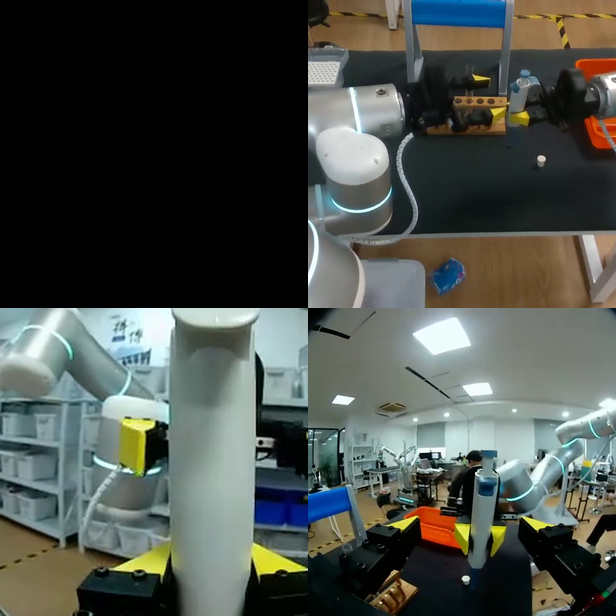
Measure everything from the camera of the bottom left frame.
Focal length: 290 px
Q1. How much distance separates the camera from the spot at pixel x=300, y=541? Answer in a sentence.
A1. The depth of the spot at pixel x=300, y=541 is 191.8 centimeters.

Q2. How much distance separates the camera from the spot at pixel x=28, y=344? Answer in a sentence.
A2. The depth of the spot at pixel x=28, y=344 is 46.4 centimeters.

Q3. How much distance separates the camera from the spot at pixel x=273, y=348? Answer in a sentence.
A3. The depth of the spot at pixel x=273, y=348 is 218.4 centimeters.

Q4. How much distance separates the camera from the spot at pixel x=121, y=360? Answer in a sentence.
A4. The depth of the spot at pixel x=121, y=360 is 283.0 centimeters.

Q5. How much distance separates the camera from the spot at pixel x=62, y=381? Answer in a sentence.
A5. The depth of the spot at pixel x=62, y=381 is 247.1 centimeters.

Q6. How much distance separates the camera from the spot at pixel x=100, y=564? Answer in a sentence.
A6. The depth of the spot at pixel x=100, y=564 is 226.2 centimeters.

